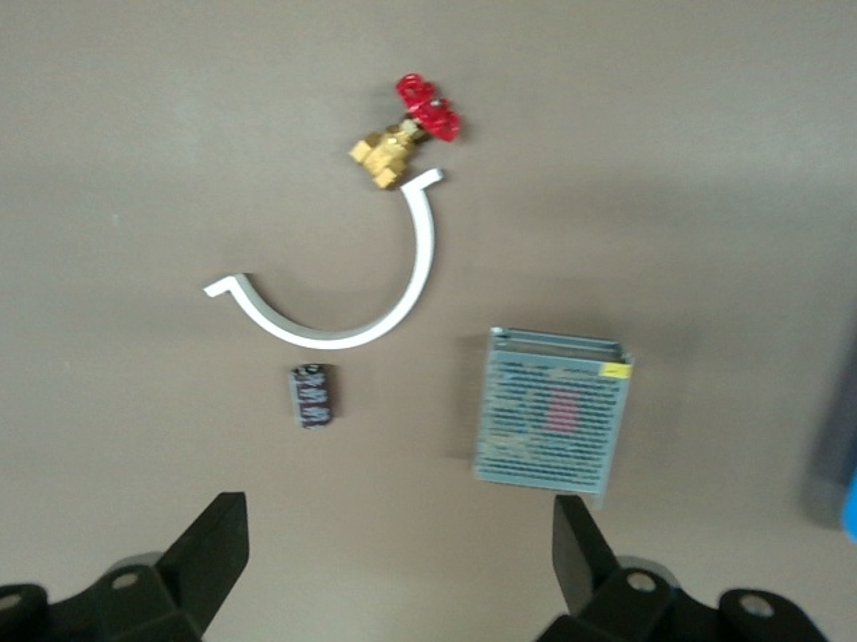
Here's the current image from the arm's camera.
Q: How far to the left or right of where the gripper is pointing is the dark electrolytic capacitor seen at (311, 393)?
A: 0.086 metres left to line up with the dark electrolytic capacitor seen at (311, 393).
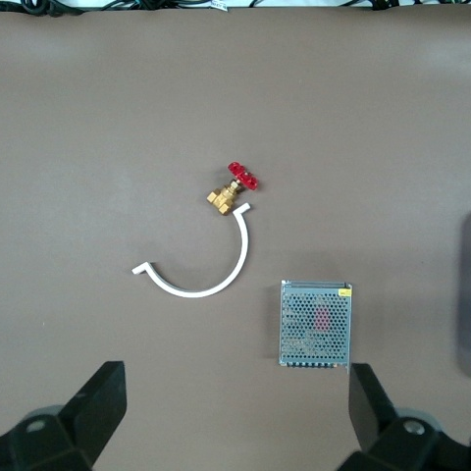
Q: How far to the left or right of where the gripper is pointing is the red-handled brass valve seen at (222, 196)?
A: 0.047 metres left to line up with the red-handled brass valve seen at (222, 196).
